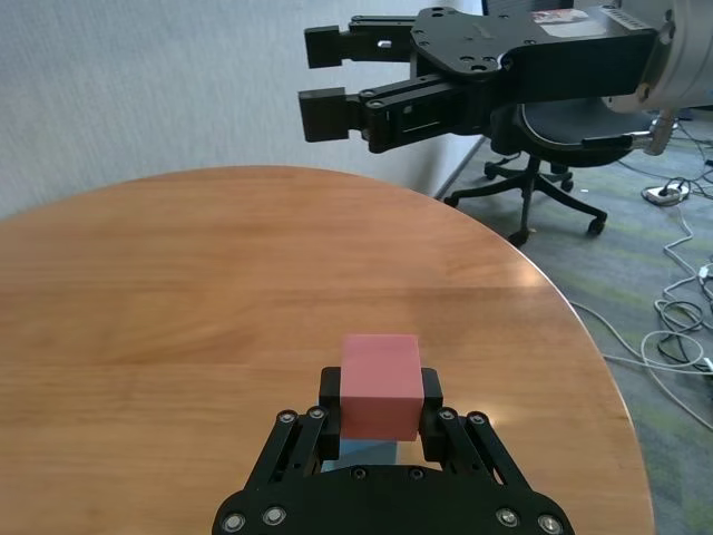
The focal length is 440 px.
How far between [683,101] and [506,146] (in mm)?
1499

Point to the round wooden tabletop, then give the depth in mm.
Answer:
(167, 290), 358 mm

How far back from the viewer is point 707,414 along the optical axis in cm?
110.4

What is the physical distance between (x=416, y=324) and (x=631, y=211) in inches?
76.43

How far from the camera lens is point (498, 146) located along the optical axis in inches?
63.20

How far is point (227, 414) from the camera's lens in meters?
0.267

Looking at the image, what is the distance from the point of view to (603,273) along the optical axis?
1542 millimetres

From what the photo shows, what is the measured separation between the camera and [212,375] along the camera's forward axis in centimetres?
29.0

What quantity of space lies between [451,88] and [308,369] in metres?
0.198

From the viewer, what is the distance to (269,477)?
0.119 meters

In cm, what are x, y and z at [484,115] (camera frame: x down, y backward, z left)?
(-6.2, -17.2, -5.2)

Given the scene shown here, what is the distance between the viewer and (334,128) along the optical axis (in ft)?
0.562

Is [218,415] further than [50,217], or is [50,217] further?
[50,217]

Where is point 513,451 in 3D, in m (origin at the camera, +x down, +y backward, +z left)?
(0.101, -0.244, -0.091)

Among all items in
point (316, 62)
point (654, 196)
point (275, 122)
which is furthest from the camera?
point (654, 196)

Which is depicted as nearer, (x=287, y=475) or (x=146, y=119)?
(x=287, y=475)

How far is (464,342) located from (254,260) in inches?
7.62

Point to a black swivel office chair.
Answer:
(543, 167)

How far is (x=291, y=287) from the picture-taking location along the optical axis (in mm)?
358
